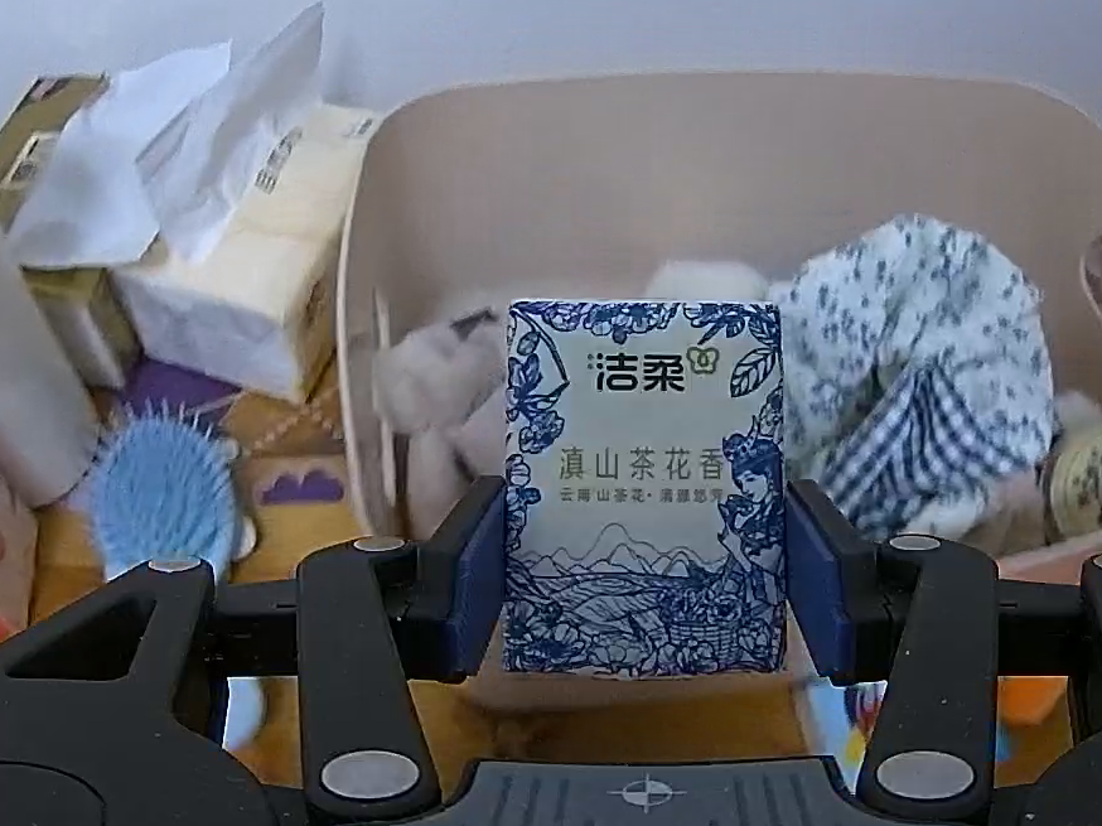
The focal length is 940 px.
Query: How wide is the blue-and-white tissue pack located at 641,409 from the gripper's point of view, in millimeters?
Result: Maybe 41mm.
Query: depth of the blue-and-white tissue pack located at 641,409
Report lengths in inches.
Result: 5.6in.
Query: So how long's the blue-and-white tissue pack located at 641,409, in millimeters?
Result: Looks like 58mm.
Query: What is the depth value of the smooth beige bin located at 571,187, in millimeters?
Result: It's about 372mm away.
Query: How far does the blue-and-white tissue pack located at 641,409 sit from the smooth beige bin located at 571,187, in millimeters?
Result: Around 238mm, point to point.
